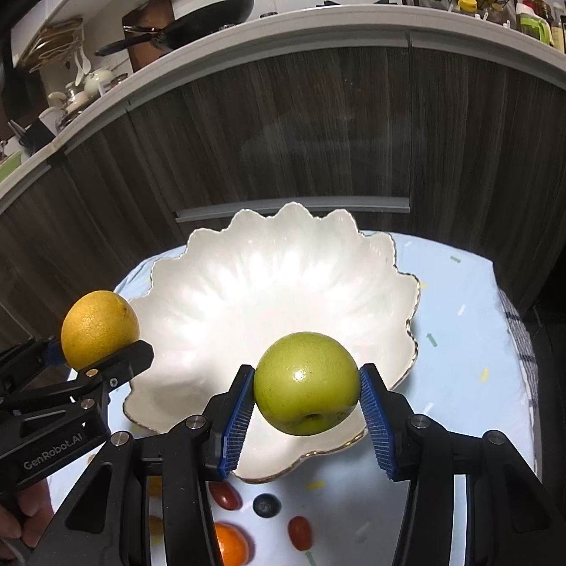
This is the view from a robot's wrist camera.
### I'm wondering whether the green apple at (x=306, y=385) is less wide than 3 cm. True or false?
false

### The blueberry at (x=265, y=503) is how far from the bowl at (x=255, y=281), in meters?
about 0.241 m

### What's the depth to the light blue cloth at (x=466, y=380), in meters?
about 0.205 m

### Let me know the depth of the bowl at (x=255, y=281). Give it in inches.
about 12.6 in

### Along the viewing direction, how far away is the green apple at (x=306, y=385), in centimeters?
about 9.9 cm

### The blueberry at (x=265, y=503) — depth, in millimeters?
about 163 mm

